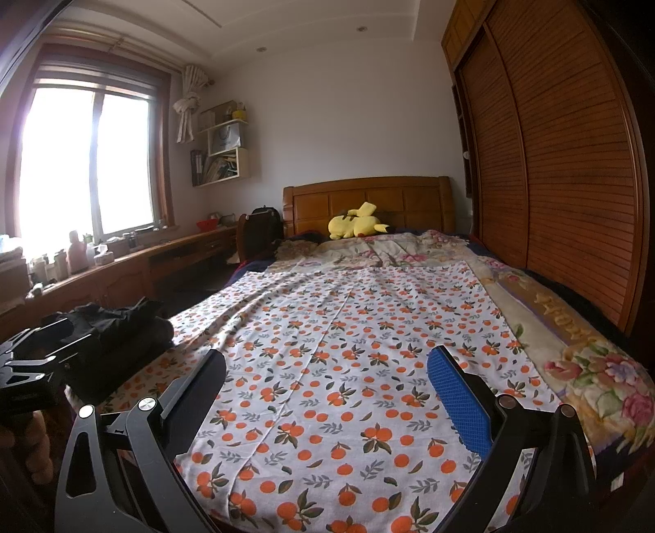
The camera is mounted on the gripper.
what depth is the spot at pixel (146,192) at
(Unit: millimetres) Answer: 1676 millimetres
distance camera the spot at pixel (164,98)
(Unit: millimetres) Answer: 1504 millimetres
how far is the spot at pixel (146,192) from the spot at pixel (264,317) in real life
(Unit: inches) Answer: 71.7 inches
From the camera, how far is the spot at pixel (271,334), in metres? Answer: 0.720 metres
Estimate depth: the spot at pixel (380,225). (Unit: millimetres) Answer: 1809 millimetres
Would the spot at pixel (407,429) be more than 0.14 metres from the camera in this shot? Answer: yes
